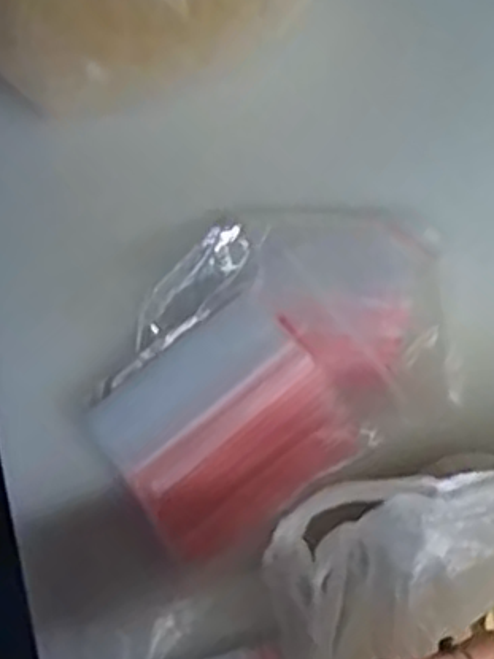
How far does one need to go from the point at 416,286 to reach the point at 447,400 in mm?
84

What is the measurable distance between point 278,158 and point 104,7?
19.2 centimetres

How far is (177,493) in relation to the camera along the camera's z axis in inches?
22.66

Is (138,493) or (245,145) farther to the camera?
(245,145)

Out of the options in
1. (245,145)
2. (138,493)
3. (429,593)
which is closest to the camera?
(429,593)

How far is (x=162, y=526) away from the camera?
0.57 meters

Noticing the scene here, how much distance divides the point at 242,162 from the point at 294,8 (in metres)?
0.13

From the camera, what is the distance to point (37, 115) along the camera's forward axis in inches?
28.52

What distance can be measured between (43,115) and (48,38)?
60 millimetres

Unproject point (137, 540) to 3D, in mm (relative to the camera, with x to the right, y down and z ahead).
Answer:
(-66, 129, 568)

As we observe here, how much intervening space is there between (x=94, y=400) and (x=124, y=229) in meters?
0.15

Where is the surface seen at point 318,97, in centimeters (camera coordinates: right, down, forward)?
(6.1, -19.8, 77.3)

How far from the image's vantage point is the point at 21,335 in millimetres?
679

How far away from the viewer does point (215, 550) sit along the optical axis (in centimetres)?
56.3

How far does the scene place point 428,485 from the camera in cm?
43.0

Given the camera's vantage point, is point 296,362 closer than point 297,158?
Yes

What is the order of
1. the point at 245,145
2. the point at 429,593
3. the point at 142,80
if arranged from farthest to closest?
the point at 245,145
the point at 142,80
the point at 429,593

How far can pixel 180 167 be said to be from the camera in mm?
723

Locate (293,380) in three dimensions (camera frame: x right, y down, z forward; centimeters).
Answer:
(3.0, 3.3, 59.7)

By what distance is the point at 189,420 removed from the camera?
0.60 meters

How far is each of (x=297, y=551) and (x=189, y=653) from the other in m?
0.13

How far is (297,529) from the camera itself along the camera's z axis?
466mm

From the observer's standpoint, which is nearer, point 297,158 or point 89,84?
point 89,84
